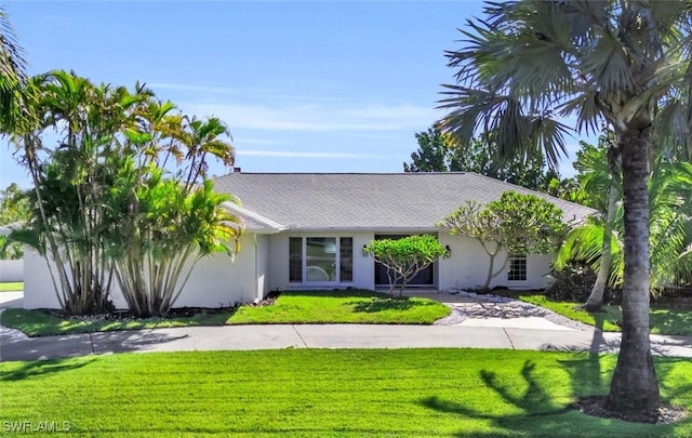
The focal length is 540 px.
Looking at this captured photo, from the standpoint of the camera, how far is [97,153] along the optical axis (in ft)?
44.9

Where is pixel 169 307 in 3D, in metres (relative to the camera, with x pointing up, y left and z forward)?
(-2.43, 4.84, 14.79)

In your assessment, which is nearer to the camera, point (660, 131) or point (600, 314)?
point (660, 131)

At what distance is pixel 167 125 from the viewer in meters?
14.0

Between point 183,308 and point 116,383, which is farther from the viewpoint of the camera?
point 183,308

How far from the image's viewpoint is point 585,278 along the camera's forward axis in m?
18.0

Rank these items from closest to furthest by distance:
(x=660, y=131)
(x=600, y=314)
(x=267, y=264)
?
1. (x=660, y=131)
2. (x=600, y=314)
3. (x=267, y=264)

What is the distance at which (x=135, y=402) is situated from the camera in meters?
7.07

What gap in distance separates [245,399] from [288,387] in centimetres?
75

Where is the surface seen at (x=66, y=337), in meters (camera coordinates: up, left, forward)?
(-2.55, 6.00, 11.59)

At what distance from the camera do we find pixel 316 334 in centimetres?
1187

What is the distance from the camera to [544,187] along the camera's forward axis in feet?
135

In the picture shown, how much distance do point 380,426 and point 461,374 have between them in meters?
2.67

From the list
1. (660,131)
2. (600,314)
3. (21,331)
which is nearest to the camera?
(660,131)

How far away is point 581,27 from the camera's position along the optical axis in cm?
644

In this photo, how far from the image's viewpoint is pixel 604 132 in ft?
30.3

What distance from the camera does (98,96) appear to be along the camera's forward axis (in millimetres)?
13141

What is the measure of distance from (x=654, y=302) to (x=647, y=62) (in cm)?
1299

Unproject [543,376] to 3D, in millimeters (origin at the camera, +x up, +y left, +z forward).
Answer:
(-2469, -3086, 8445)

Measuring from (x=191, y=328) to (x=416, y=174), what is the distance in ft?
53.3

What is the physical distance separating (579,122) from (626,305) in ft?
9.87

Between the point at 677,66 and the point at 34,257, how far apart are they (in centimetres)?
1677
